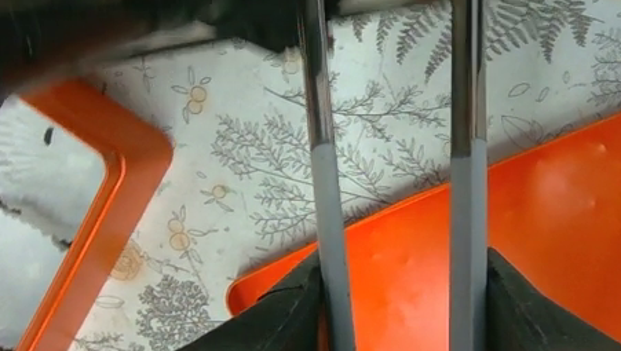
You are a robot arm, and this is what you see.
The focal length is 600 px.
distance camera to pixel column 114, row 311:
406 mm.
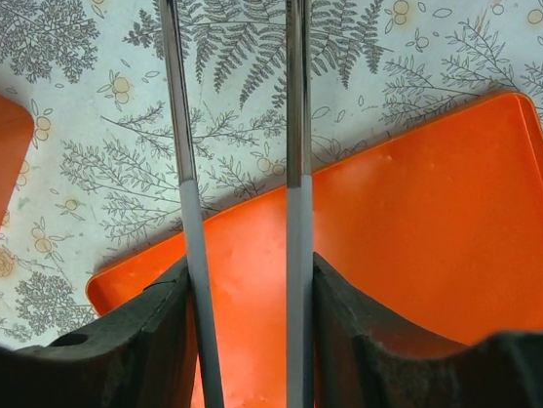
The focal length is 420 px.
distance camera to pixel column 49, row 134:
277 mm.
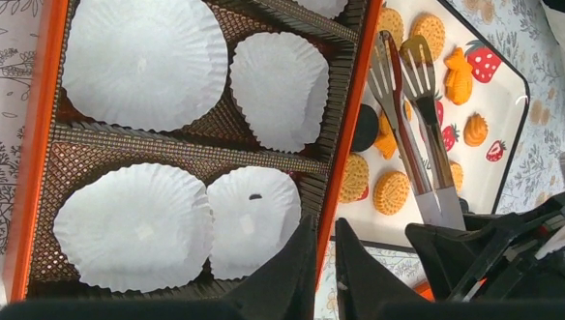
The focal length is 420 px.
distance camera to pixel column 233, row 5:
285 mm.
